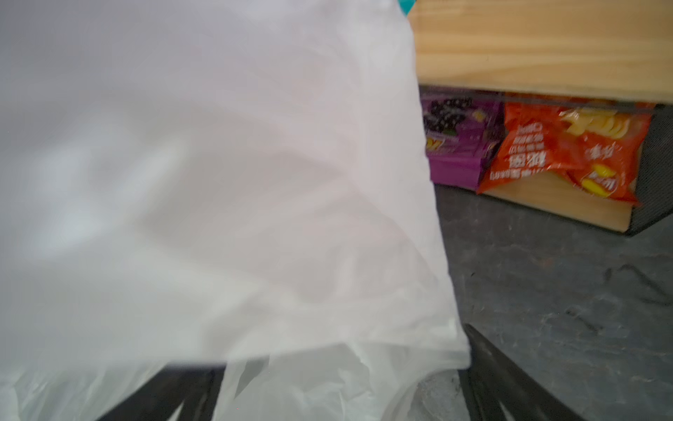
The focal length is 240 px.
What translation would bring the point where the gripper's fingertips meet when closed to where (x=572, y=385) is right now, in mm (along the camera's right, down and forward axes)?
(222, 113, 130)

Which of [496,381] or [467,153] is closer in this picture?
[496,381]

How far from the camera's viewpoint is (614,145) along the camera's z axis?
253 mm

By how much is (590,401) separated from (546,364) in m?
0.036

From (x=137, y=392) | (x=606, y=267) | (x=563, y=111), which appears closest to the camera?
(x=137, y=392)

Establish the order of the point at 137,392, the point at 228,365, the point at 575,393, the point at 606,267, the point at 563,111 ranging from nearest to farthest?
1. the point at 137,392
2. the point at 228,365
3. the point at 575,393
4. the point at 606,267
5. the point at 563,111

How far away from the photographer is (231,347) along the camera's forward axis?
0.653 ft

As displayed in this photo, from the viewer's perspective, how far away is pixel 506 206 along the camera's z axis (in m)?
0.316

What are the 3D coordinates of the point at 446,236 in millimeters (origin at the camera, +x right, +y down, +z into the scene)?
(145, 44, 324)

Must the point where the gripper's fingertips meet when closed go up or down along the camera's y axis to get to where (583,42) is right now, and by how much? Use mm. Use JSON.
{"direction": "up", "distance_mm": 175}

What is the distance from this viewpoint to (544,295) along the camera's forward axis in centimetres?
26.1

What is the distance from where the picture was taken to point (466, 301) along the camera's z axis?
0.282m

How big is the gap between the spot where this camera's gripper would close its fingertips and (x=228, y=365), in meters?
0.156

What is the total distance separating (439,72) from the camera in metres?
0.236

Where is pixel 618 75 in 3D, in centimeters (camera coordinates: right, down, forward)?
(20.4, -8.7, 17.2)

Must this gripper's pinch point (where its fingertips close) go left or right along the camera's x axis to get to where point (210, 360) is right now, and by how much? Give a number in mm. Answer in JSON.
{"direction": "left", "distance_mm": 45}

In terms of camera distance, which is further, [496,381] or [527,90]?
[527,90]

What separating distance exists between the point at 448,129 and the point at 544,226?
163 mm

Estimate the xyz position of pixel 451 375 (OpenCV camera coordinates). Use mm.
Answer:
(122, 176, 256)

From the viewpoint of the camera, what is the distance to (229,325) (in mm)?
207

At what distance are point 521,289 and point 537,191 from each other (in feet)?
0.386

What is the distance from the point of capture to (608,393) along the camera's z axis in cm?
21.5

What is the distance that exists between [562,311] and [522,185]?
5.53 inches

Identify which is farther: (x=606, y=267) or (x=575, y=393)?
(x=606, y=267)

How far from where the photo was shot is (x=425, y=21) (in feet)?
0.928

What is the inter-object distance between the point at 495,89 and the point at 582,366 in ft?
0.858

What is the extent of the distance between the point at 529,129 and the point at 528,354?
228 millimetres
